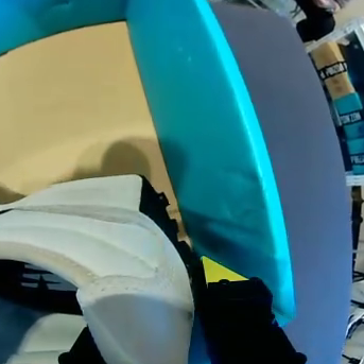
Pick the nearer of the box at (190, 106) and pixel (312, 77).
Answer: the box at (190, 106)
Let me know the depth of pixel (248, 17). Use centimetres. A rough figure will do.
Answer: 27 centimetres
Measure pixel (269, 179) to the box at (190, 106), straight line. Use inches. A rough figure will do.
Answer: 3 inches
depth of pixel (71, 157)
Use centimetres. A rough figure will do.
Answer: 19 centimetres
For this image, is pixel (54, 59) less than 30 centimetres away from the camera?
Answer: yes
